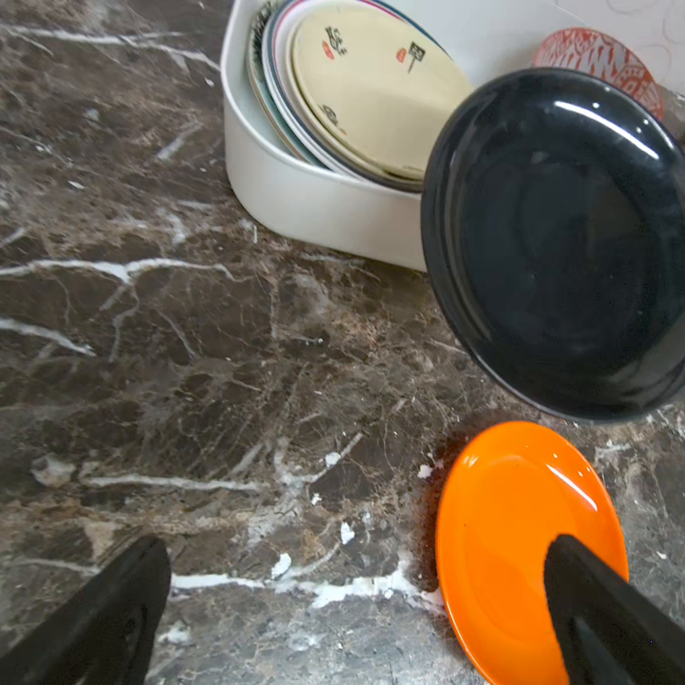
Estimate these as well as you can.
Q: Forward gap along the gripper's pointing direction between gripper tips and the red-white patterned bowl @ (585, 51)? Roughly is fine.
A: Approx. 34 cm.
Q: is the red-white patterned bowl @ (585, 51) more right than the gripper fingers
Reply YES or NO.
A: YES.
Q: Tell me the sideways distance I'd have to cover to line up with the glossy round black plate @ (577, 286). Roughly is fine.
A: My estimate is 11 cm right.
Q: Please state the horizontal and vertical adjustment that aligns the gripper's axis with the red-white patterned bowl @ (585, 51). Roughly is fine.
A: You'd move 21 cm right and 15 cm up.
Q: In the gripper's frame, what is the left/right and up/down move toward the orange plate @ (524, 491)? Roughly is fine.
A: Move 12 cm right and 12 cm down.
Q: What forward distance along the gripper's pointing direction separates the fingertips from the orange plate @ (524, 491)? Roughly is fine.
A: About 13 cm.
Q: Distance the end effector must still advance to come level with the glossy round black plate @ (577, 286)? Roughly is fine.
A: Roughly 11 cm.
